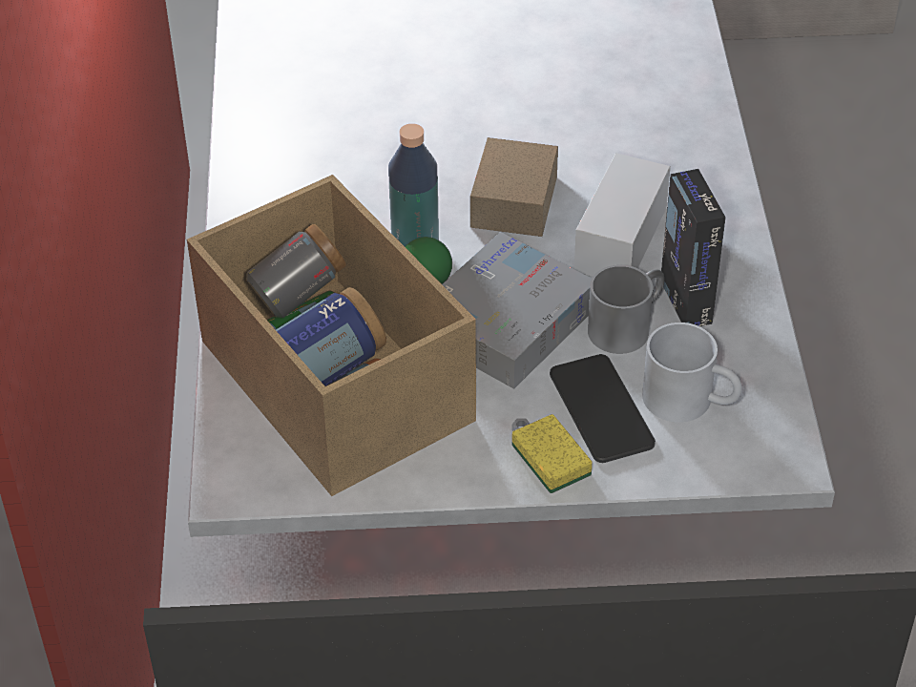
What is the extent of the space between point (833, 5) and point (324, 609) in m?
2.736

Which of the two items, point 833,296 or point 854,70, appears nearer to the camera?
point 833,296

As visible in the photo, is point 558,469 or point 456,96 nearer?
point 558,469

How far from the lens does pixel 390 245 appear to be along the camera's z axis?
7.185ft

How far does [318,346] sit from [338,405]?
94 millimetres

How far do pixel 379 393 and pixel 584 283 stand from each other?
0.356 meters

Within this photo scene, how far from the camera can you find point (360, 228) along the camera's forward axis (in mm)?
2246

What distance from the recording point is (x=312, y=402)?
2.058 metres

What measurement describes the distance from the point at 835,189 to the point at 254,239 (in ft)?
6.337

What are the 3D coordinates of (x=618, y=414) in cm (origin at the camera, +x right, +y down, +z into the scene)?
(18.9, 8.3, 221.4)

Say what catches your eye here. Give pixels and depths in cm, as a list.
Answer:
- box [513,187]: 242.4 cm
- sponge [551,453]: 215.2 cm

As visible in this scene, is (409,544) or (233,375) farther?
(409,544)

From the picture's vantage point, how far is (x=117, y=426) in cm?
278.6

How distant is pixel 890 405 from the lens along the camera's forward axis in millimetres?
3460

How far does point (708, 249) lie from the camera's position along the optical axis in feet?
7.317

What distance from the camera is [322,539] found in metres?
3.256

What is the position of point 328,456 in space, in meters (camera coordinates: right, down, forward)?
(-0.143, 0.125, 2.093)

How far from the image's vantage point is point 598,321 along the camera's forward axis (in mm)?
2270
